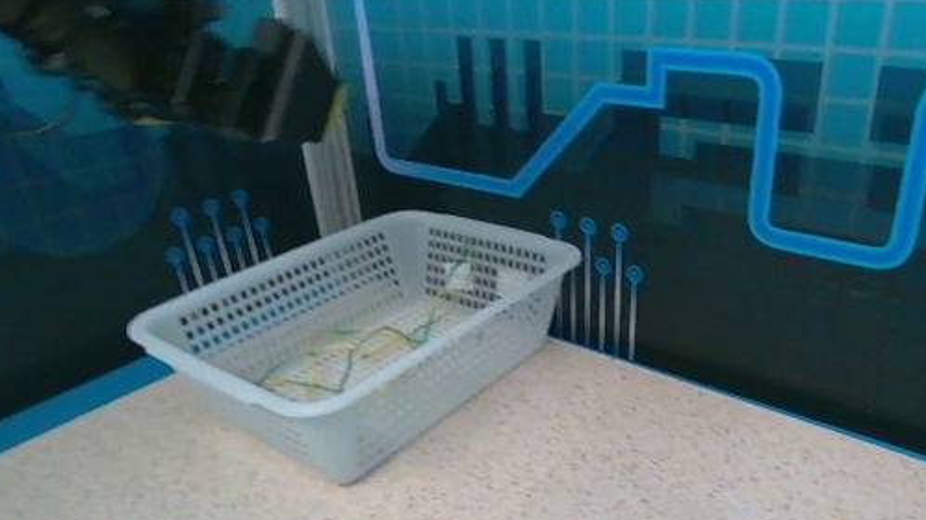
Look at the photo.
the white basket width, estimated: 35.9 centimetres
